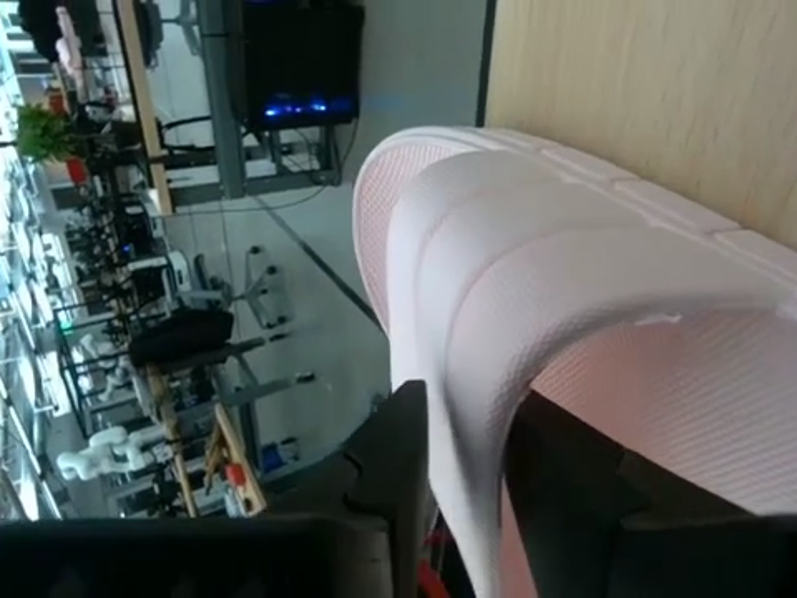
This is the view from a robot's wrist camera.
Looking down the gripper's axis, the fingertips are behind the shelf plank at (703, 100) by 2 cm.
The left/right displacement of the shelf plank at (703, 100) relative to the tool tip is 5 cm to the right.
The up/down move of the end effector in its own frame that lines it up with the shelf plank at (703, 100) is 6 cm up.
